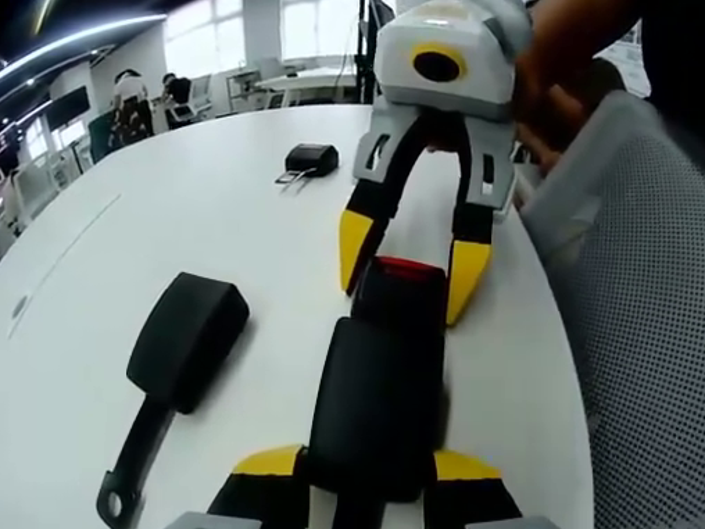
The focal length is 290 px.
The estimated depth of point [285, 381] from the camera is 139 millimeters.
The estimated depth of point [540, 188] from the camera is 245 millimeters.
The estimated depth of point [240, 381] from the camera is 139 millimeters.
The estimated depth of point [160, 231] from the camera is 256 millimeters.
The estimated depth of point [455, 425] from the camera is 118 millimeters.
The estimated depth of point [471, 115] from the camera is 158 millimeters.
Point [455, 425] and point [540, 188] sit about 245 millimeters from each other.
The distance from the camera to point [412, 242] is 221 millimeters.
